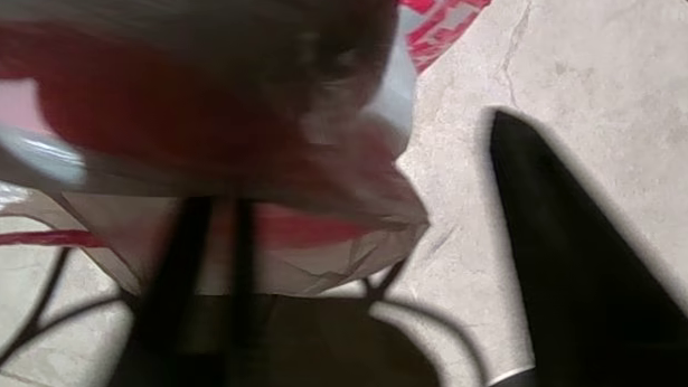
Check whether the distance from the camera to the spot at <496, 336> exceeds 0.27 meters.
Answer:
Yes
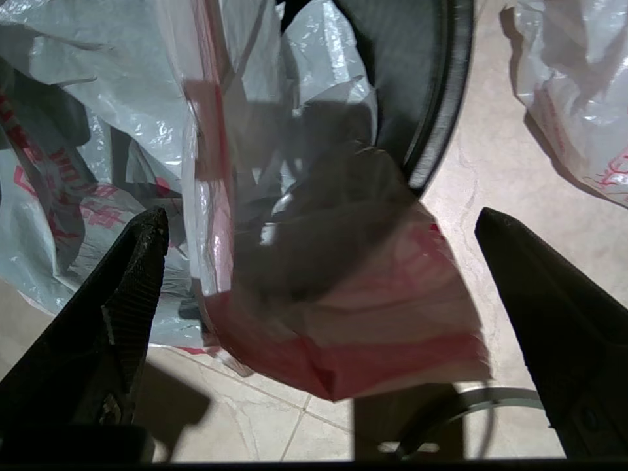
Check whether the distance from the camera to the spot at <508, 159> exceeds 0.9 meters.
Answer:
No
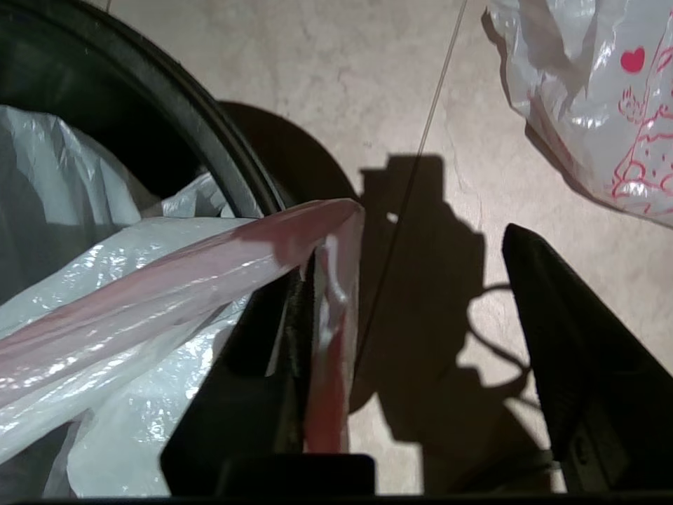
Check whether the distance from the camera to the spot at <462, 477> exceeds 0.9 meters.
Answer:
No
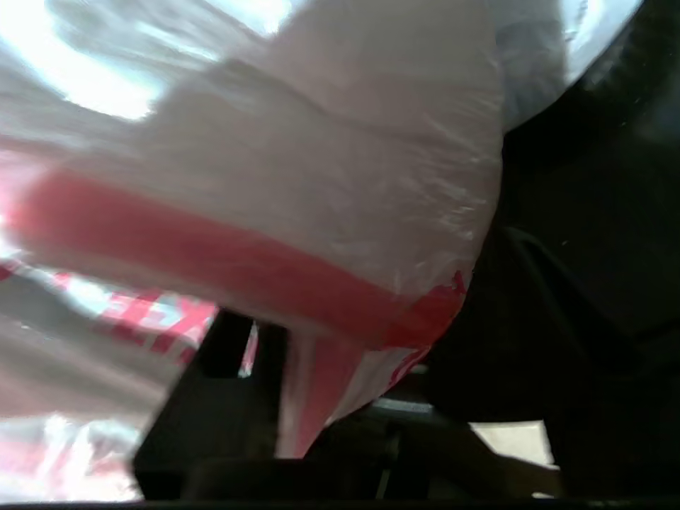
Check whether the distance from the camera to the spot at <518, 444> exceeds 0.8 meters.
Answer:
No
